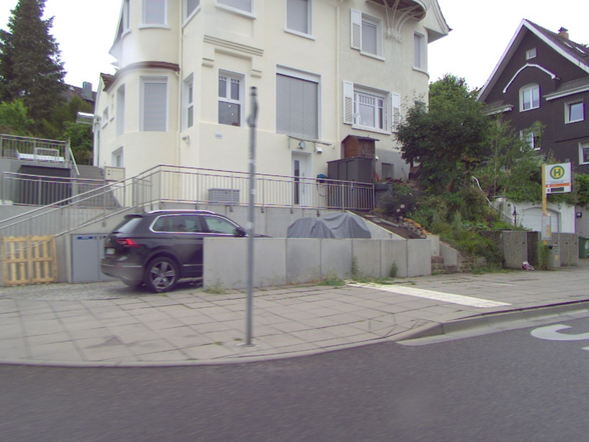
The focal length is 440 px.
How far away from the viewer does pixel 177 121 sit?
1564 centimetres

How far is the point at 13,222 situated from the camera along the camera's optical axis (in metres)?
12.0

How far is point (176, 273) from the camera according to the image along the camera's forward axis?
29.4 feet

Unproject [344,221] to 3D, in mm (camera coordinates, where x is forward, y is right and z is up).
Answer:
(12485, 1372, -22)

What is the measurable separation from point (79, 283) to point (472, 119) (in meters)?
13.6

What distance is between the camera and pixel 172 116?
15.7 m

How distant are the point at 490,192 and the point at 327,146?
21.3 feet

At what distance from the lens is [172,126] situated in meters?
15.6

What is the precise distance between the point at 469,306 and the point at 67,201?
37.8 feet

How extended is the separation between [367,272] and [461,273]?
270 centimetres

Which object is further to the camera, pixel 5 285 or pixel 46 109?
pixel 46 109

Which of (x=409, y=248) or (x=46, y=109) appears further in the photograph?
(x=46, y=109)

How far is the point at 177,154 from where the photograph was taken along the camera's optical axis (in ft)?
50.7

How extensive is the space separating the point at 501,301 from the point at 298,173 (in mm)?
7864

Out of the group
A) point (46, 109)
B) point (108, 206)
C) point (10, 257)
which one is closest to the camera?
point (10, 257)

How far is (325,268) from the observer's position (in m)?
10.6

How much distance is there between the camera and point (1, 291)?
8.69m

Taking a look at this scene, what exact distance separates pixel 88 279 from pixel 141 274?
118 inches

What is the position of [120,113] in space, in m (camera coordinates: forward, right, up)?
(16.53, -6.83, 4.08)

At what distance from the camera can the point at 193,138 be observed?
14275mm

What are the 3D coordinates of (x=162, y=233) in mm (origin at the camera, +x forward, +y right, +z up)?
(8632, -2673, -253)

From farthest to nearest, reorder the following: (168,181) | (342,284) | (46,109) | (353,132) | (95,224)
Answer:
(46,109)
(353,132)
(168,181)
(95,224)
(342,284)

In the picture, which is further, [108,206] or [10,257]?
[108,206]
